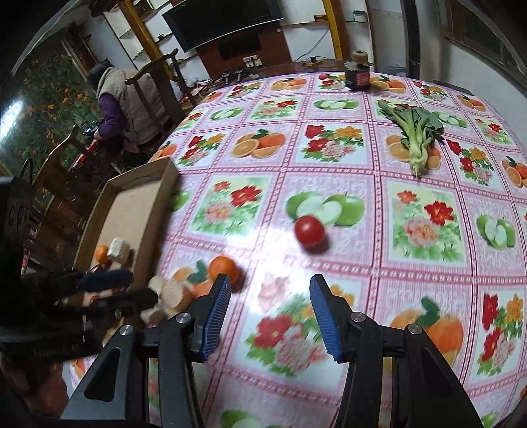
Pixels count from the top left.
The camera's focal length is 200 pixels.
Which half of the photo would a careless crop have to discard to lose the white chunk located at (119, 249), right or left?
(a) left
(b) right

(a)

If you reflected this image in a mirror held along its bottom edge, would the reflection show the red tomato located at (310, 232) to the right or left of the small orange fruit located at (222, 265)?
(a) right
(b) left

(a)

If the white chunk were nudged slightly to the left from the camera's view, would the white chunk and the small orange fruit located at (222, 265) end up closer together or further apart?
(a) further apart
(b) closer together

(a)

